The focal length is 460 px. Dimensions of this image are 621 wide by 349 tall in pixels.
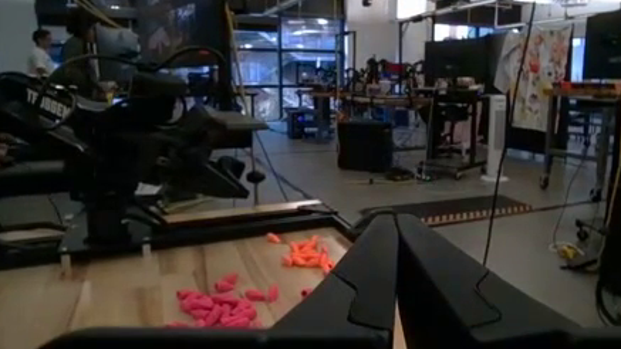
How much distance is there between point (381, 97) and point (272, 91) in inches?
58.83

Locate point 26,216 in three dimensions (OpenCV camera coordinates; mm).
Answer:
(-539, 79, 931)

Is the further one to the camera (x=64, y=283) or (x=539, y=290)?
(x=539, y=290)

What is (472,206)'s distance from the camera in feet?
11.867

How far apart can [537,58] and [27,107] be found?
4.297 metres

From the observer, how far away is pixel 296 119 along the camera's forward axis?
19.727ft

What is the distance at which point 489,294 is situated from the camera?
0.217 ft

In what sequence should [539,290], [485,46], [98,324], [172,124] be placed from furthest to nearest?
1. [485,46]
2. [539,290]
3. [172,124]
4. [98,324]

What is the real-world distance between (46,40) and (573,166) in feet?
18.048

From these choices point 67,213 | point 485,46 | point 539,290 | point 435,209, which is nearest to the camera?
point 67,213

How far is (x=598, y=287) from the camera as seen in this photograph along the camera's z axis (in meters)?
2.108

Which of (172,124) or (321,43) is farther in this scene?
(321,43)

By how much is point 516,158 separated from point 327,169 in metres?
2.294

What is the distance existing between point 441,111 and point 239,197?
180.78 inches

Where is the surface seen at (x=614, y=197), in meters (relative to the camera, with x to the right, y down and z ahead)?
(1.482, 0.117, 2.125)

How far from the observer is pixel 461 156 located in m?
5.020

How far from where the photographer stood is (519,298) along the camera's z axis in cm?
6.5

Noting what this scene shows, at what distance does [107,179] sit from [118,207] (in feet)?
0.173

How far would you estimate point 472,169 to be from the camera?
484.2 cm

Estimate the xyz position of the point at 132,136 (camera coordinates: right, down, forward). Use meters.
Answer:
(-0.244, -0.053, 0.661)

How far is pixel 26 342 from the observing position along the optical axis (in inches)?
19.81

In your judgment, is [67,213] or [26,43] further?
[26,43]

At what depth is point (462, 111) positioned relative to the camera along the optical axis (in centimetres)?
483.9
